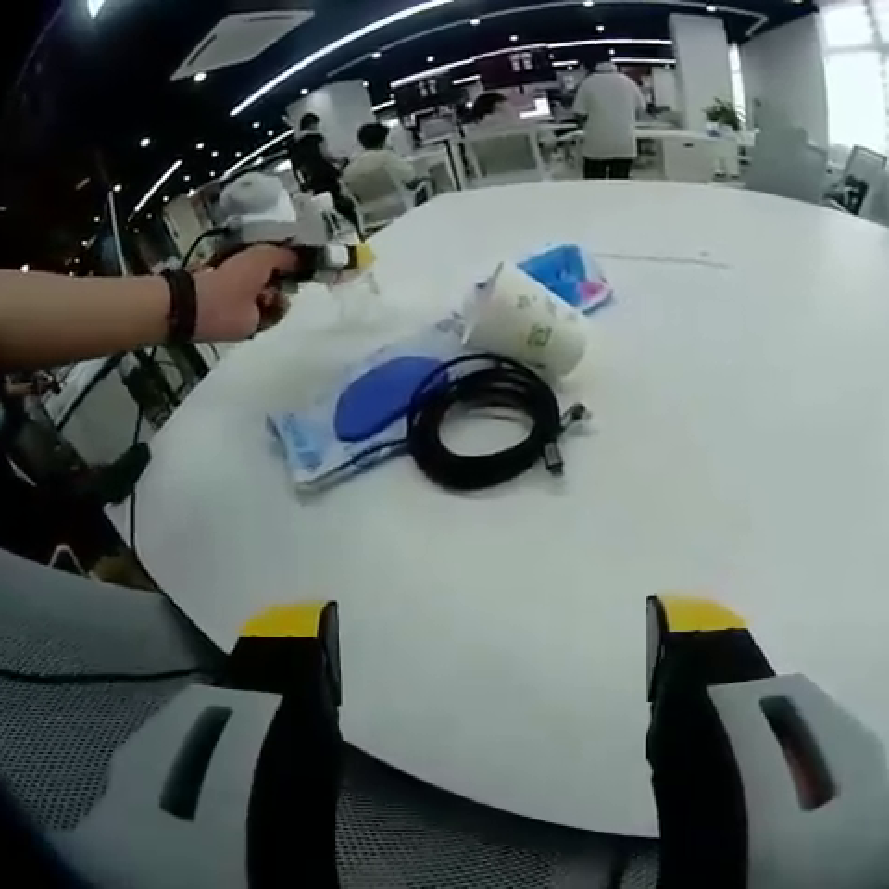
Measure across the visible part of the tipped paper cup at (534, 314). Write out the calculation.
Physical size ≈ 5.9 cm
Edge pixels: (504, 356), (551, 291)
Size in the image = √((551 − 504)² + (356 − 291)²) = 80 px
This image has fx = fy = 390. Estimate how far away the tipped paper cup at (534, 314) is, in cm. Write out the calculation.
Distance = focal length × physical size / size in the image = 390 × 5.9 / 80 = 28.8 cm
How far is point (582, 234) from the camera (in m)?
0.55
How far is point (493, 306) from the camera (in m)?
0.26
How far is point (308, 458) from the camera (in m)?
0.29
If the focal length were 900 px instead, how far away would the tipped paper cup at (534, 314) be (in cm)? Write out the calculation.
Distance = focal length × physical size / size in the image = 900 × 5.9 / 80 = 66.4 cm
